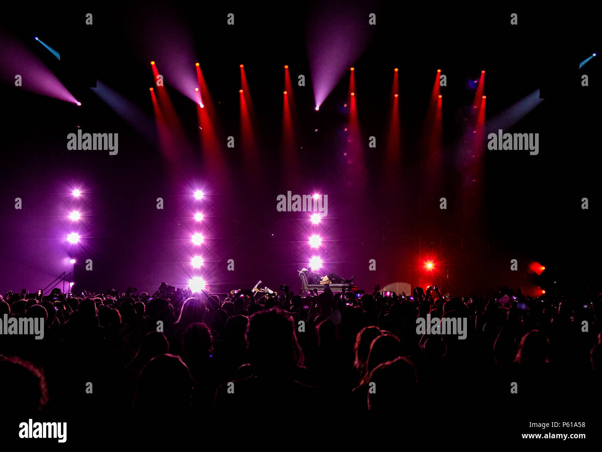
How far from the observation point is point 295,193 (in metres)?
21.1

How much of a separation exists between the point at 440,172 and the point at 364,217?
14.9 feet

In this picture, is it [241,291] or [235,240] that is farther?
[235,240]

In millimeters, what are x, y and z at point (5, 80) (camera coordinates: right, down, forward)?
(-12009, -5918, 15834)

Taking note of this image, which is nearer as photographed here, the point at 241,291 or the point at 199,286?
the point at 241,291

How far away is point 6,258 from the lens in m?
17.3

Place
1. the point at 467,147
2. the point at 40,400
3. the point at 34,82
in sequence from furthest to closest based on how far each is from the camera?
the point at 467,147 > the point at 34,82 > the point at 40,400

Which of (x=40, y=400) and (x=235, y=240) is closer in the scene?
(x=40, y=400)

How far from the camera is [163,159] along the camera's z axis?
66.8 ft

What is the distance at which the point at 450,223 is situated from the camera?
20117 millimetres

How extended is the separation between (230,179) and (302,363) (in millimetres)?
18653

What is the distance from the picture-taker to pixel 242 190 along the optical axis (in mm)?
20963

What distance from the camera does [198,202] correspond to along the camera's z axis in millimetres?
20470

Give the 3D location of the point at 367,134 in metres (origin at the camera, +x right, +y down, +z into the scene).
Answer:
(3.49, -4.82, 20.49)

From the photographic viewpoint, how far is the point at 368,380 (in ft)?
8.26

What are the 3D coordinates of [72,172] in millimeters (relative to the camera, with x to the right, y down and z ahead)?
(-11149, -2614, 19003)

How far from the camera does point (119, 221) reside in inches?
781

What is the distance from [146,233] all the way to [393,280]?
1310 centimetres

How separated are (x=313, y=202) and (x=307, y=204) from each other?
364 millimetres

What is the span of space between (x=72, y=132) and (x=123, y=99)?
293 cm

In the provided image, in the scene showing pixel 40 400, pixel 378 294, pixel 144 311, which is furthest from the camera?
pixel 378 294

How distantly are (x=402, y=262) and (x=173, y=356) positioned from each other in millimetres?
19198

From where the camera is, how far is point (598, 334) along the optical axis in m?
4.31
